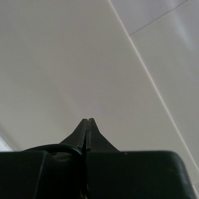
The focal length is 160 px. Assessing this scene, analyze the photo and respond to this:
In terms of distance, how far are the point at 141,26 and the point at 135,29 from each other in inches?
0.67

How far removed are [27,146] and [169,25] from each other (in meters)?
0.608

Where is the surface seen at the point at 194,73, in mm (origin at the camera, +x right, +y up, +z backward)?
(260, 70, -453)

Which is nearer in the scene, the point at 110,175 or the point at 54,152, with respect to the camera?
the point at 110,175

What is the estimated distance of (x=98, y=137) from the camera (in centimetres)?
9.7

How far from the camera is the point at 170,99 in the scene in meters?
0.489

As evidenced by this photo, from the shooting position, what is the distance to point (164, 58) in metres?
0.449

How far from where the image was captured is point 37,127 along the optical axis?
1.853 ft

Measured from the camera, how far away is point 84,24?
0.424 meters

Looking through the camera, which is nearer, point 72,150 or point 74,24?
point 72,150

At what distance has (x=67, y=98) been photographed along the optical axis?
510 millimetres

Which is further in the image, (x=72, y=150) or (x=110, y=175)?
(x=72, y=150)

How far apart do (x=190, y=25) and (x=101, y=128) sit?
378mm

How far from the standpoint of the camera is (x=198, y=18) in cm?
40.3

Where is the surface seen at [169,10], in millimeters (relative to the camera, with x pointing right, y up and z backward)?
(172, 221, -408)

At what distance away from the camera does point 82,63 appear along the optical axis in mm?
463

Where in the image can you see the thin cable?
[52,146]

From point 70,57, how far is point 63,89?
0.102 metres
